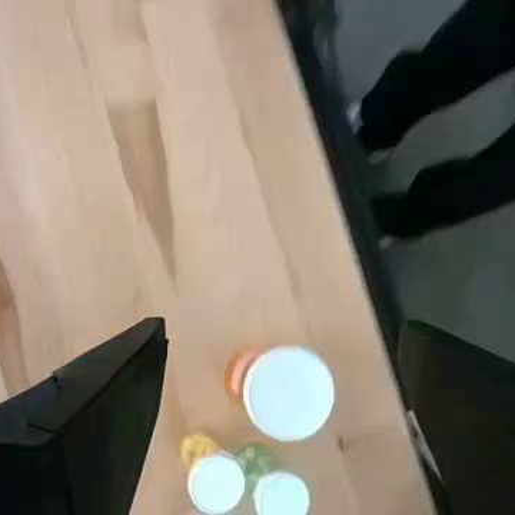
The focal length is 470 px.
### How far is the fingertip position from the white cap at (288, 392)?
My estimate: 0.134 metres.

